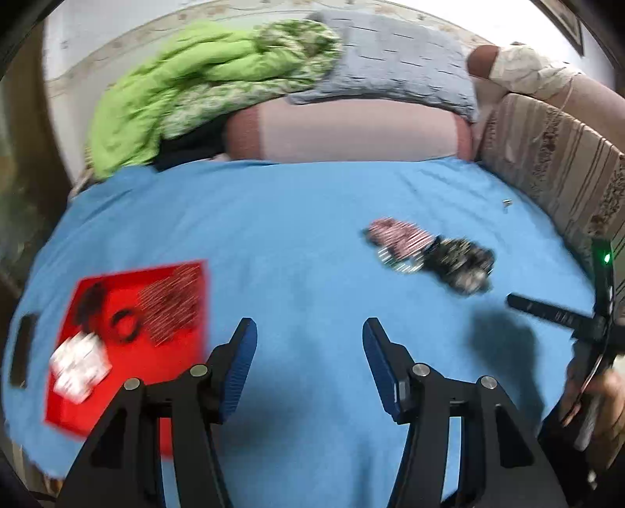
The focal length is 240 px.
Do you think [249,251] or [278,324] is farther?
[249,251]

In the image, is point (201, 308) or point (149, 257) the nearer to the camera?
point (201, 308)

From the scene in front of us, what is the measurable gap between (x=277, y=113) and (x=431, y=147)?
0.479 meters

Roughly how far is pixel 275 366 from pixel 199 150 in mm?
636

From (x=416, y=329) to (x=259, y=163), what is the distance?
1.777 ft

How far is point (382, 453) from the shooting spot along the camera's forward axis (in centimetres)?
15.9

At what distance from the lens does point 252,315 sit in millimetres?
272

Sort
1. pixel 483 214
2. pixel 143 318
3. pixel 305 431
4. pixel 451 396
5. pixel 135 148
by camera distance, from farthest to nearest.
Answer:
pixel 135 148 > pixel 483 214 > pixel 143 318 > pixel 305 431 > pixel 451 396

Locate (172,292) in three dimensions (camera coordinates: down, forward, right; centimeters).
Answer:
(3.7, 24.8, -16.3)

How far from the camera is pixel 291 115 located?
21.83 inches

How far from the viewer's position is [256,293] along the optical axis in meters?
0.297

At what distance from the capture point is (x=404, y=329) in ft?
0.849

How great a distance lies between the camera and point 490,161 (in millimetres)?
611

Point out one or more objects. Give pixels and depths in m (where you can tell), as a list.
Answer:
- blue sheet (297, 219): 0.409 m
- grey pillow (391, 67): 0.505 m
- patterned headboard (555, 172)
- red box (129, 336): 0.226 m
- pink bolster (352, 129): 0.586 m
- green quilt (188, 86): 0.500 m

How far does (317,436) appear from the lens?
0.176 m

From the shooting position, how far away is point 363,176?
53.7 cm

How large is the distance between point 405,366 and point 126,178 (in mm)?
726

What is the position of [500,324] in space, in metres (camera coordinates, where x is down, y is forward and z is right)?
(0.089, 0.251, 0.268)
